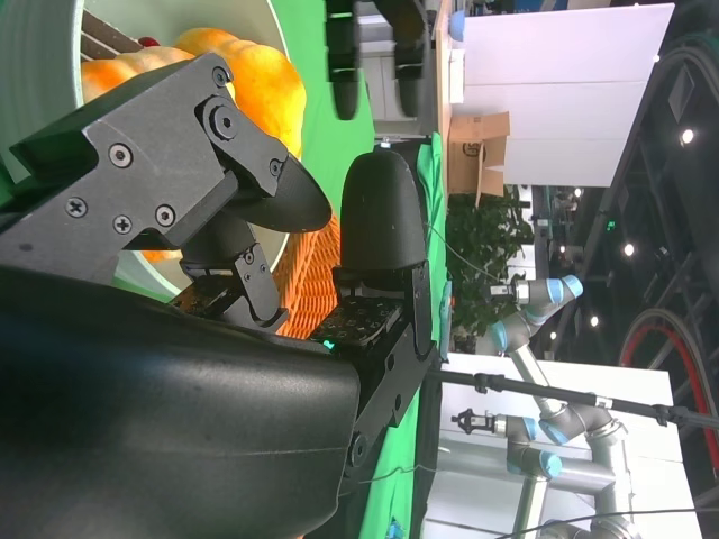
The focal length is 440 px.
- the spot at (434, 373) camera range: 97cm
- the spot at (299, 305) camera range: 51cm
- the spot at (669, 410) camera range: 87cm
- the spot at (571, 176) camera range: 269cm
- the spot at (467, 229) camera range: 455cm
- the spot at (615, 102) camera range: 229cm
